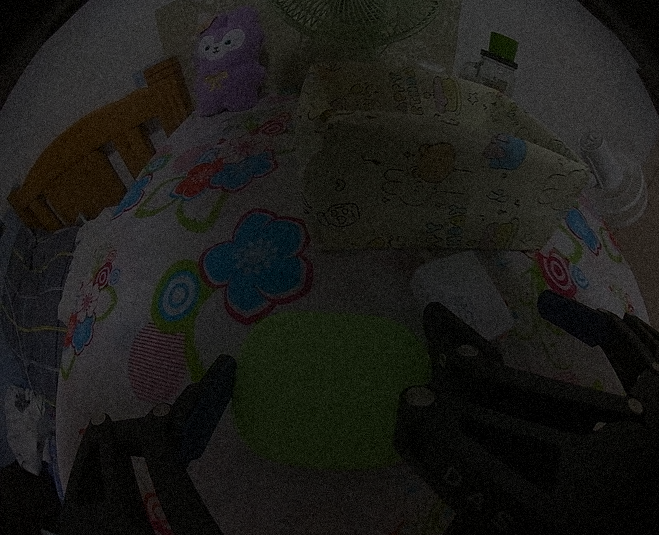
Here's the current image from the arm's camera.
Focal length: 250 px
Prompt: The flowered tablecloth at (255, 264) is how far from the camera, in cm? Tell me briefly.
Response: 17.1 cm.

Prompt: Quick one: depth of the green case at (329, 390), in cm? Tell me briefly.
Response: Estimated at 10.1 cm.

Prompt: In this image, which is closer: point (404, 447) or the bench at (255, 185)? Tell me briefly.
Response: point (404, 447)

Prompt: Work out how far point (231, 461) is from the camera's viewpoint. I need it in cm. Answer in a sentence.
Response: Its depth is about 10.9 cm.

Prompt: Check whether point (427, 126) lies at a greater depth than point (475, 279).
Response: No.

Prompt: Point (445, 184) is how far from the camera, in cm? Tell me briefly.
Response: Depth: 11.3 cm.

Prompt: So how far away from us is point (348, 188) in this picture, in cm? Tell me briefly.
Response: Roughly 12.1 cm from the viewpoint.

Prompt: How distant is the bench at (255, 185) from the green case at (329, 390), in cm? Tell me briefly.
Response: About 19.6 cm, straight-line.

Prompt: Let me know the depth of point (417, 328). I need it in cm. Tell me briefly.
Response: 14.6 cm, roughly.

